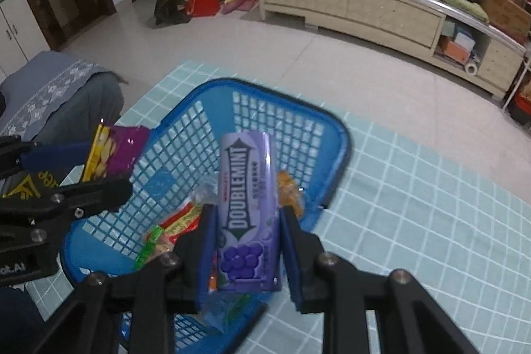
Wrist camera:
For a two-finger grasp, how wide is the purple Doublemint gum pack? 3.0 cm.
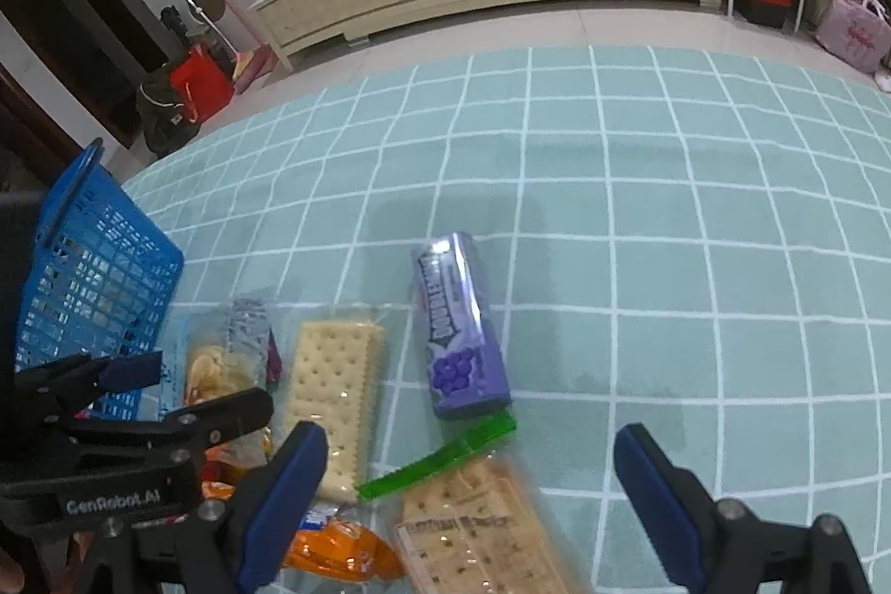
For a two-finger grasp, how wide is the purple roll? 2.5 cm.
